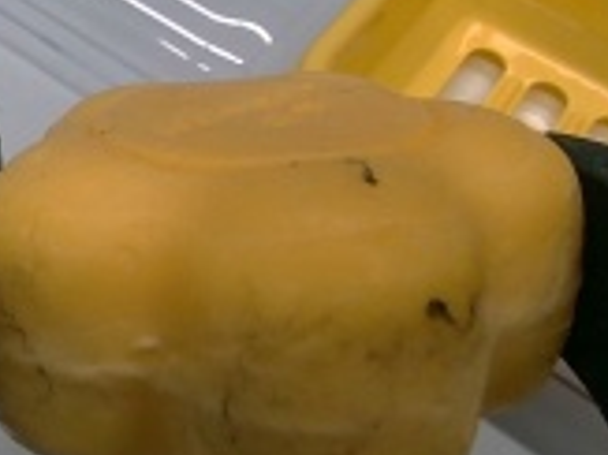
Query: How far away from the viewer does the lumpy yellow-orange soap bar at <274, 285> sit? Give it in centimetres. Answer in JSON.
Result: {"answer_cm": 6.8}
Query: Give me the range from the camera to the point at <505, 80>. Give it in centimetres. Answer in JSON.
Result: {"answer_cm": 21.3}
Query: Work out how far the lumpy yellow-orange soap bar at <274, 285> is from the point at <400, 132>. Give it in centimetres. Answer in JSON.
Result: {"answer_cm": 2.3}
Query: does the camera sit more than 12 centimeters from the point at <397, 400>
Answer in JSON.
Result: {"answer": false}
